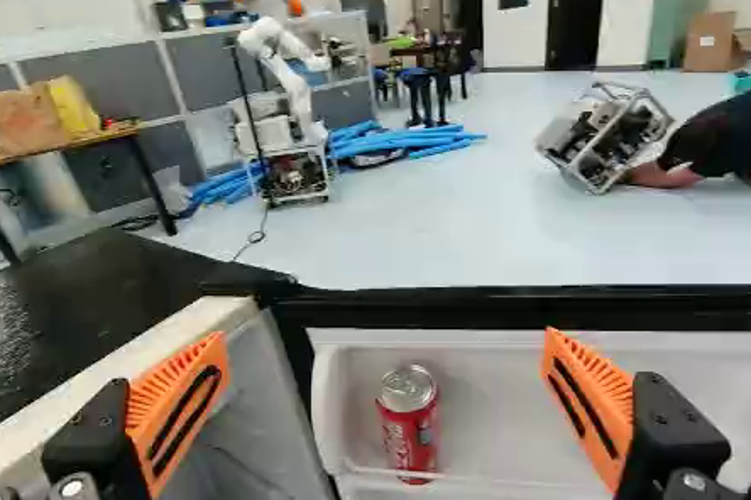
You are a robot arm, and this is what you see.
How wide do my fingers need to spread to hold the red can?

4.5 cm.

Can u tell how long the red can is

9.8 cm.

